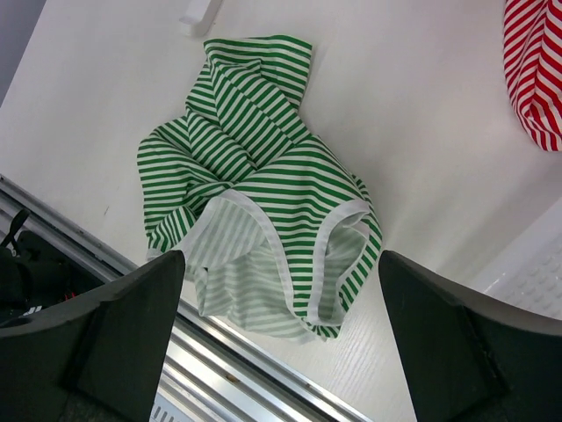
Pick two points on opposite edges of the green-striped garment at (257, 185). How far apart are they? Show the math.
Real size ~ 35.5 cm
Edge pixels: (241, 40), (275, 336)
Apparent size = sqrt((275 - 241)**2 + (336 - 40)**2) = 298 px
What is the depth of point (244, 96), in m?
0.400
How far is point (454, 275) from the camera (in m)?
0.360
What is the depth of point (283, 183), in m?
0.339
